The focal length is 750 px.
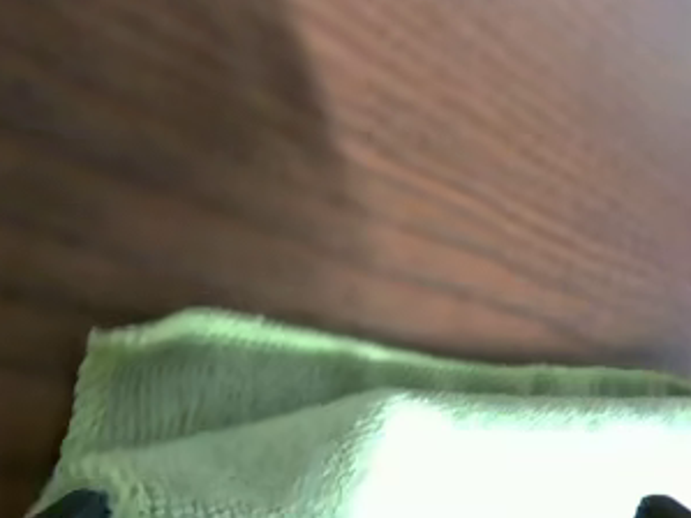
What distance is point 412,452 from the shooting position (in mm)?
150

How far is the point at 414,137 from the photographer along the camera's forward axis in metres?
0.176

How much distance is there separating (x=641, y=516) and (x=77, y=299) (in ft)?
0.278

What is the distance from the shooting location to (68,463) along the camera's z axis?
11.3 centimetres

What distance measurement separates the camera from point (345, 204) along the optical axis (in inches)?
6.29

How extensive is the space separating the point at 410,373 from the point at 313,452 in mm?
51

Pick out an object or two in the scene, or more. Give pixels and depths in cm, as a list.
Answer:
- cloth (405, 507): 15.1 cm

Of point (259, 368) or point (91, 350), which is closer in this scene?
point (91, 350)

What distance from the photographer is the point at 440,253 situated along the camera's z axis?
187mm

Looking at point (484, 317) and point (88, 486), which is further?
point (484, 317)

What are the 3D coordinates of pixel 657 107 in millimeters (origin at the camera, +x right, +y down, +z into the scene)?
(124, -60, 294)

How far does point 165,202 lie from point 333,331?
5.0cm

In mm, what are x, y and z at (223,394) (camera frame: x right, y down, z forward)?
(-22, 24, 133)

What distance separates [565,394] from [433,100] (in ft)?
0.372

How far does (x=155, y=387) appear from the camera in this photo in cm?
12.4

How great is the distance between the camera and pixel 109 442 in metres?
0.118

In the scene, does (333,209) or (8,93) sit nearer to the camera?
(8,93)

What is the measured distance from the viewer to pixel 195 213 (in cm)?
13.1
